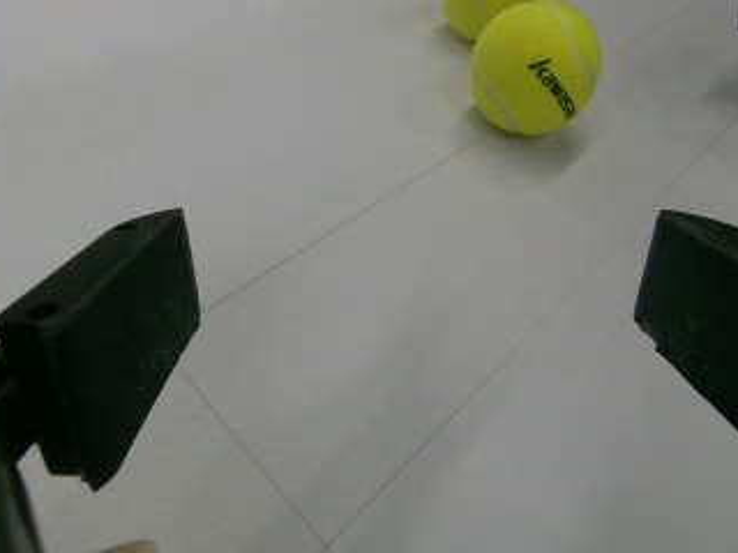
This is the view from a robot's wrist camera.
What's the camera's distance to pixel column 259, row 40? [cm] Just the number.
31.5
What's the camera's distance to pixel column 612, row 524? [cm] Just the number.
15.2
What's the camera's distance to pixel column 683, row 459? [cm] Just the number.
16.7
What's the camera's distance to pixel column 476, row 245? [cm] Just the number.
22.2
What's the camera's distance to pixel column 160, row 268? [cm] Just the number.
8.5
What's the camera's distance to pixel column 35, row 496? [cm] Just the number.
14.2
